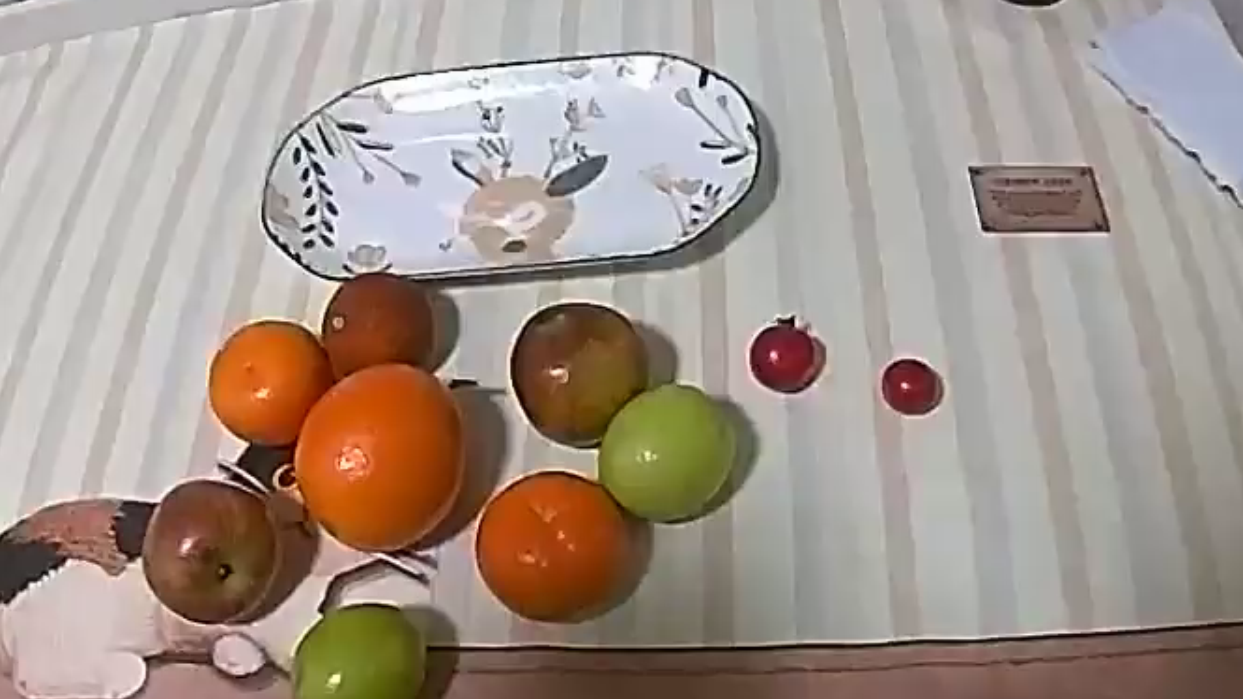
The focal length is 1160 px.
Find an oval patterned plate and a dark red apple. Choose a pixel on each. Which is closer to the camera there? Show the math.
Oval patterned plate: at (557, 161), depth ≈ 63.9 cm
Dark red apple: at (215, 559), depth ≈ 48.5 cm
Depths: 48.5 < 63.9
Answer: dark red apple
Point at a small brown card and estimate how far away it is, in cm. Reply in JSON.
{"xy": [1015, 195], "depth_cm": 59.6}
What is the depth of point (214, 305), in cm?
62.6
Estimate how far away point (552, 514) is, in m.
0.478
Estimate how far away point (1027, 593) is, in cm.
47.9
